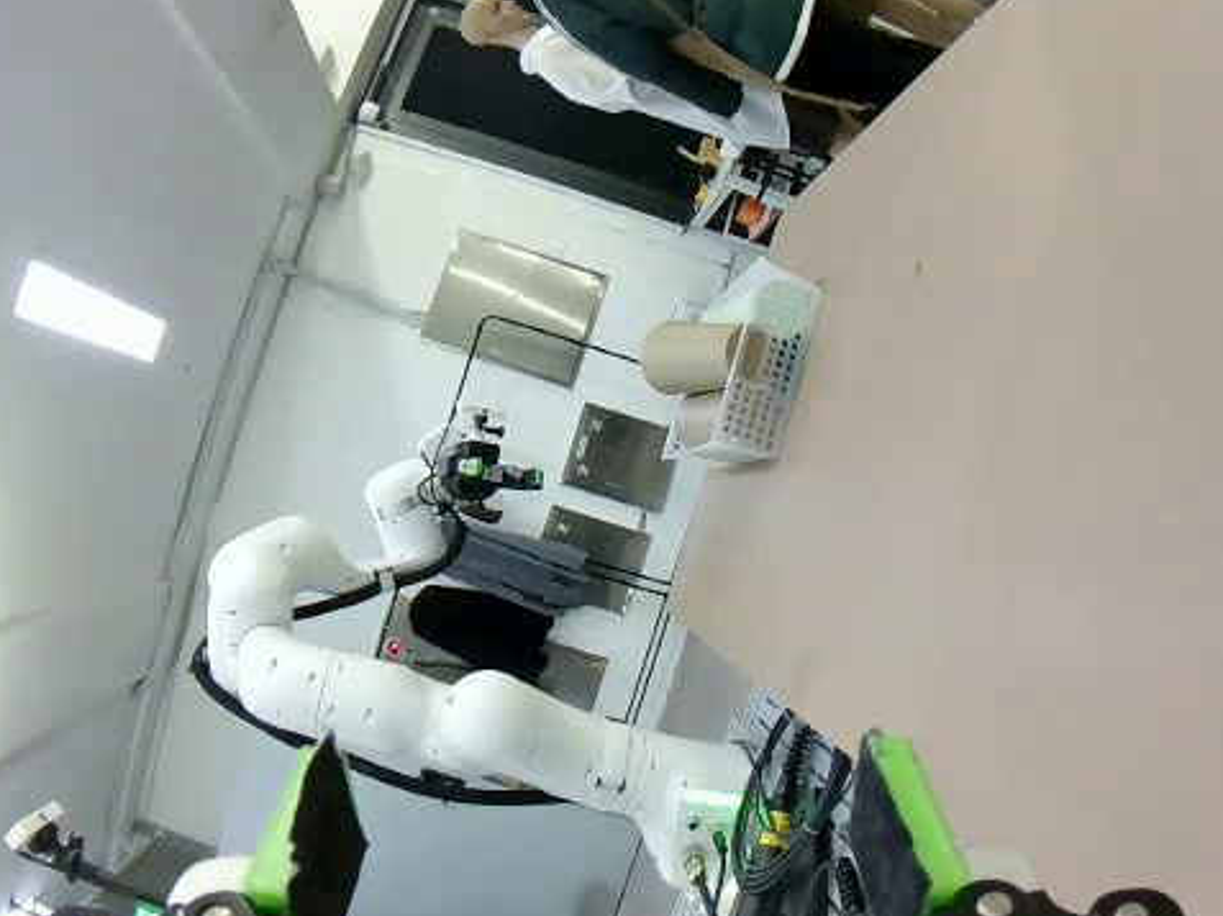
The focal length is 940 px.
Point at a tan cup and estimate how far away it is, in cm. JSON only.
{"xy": [683, 357], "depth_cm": 98.5}
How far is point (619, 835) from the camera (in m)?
3.92
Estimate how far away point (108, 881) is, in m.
0.64
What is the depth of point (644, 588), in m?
4.16
